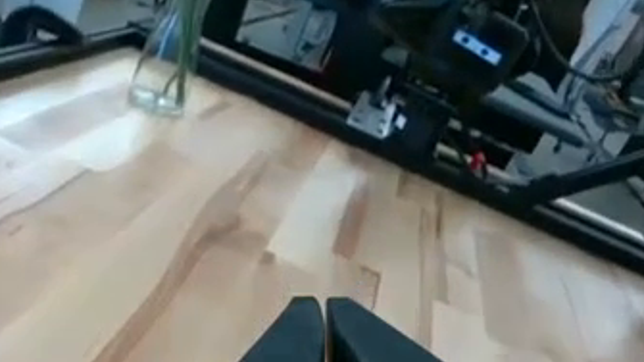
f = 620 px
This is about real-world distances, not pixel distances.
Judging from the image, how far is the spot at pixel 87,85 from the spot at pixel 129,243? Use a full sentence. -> Going straight from the spot at pixel 87,85 to the spot at pixel 129,243 covers 26.0 cm.
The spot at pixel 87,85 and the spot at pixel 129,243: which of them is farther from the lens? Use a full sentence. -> As for the spot at pixel 87,85 and the spot at pixel 129,243, the farther away is the spot at pixel 87,85.
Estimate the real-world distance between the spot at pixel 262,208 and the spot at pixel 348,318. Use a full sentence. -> distance from the spot at pixel 262,208 to the spot at pixel 348,318 is roughly 41.7 cm
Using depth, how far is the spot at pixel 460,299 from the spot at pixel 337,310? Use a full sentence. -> The distance from the spot at pixel 460,299 to the spot at pixel 337,310 is 42.8 cm.
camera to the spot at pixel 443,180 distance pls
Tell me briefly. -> The depth of the spot at pixel 443,180 is 74.6 cm.
